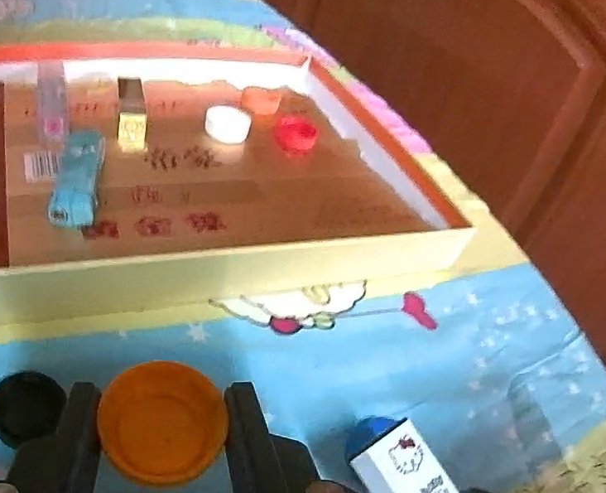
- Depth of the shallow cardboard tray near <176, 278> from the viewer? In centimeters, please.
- 21.4 centimeters
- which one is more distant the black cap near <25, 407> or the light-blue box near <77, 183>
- the light-blue box
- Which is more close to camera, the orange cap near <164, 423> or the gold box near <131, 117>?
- the orange cap
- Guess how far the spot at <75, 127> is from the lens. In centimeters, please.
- 30.2 centimeters
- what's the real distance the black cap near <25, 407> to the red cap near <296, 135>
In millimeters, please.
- 253 millimeters
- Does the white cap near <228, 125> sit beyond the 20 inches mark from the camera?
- no
